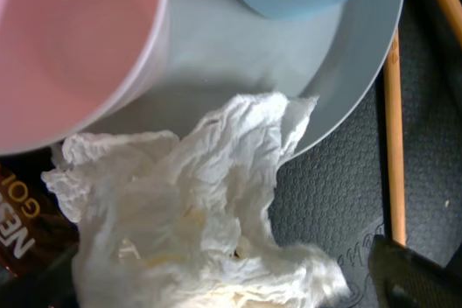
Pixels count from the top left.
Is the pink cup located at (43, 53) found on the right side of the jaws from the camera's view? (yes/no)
No.

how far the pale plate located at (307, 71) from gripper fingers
About 100 millimeters from the pale plate located at (307, 71).

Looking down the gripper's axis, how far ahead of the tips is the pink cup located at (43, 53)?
About 53 millimeters, forward only.

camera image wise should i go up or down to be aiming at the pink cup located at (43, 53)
Needs to go up.

